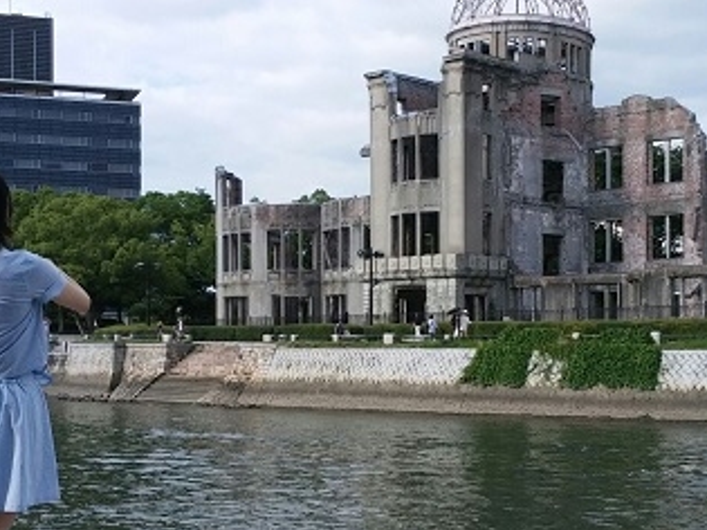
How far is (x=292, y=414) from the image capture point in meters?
49.7

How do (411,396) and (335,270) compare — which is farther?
(335,270)

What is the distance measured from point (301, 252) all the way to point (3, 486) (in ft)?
235

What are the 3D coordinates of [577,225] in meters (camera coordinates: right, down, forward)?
(12.49, -2.17, 74.69)

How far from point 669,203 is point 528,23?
1372cm

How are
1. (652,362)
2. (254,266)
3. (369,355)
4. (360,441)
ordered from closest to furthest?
(360,441) < (652,362) < (369,355) < (254,266)

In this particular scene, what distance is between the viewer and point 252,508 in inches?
822

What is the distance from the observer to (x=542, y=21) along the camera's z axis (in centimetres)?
7720

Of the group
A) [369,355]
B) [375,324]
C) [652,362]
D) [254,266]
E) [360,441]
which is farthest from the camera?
[254,266]

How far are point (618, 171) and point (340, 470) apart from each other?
50.5 meters

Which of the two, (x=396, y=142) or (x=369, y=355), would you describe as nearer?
(x=369, y=355)

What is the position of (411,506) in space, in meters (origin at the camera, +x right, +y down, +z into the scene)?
(0.93, 3.82, 21.03)

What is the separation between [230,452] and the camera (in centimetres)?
3223

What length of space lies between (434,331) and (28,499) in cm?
5321

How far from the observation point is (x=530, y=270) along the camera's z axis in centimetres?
7279

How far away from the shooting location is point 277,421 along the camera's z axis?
149ft

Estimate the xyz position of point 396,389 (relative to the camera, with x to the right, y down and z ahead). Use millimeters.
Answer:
(1653, 4830, 51654)

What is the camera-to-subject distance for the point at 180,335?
215 feet

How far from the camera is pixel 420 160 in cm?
7052

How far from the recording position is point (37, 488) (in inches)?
269

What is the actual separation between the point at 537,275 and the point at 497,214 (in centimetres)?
416

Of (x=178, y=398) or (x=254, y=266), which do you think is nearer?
(x=178, y=398)

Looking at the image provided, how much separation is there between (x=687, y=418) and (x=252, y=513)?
25.8 m
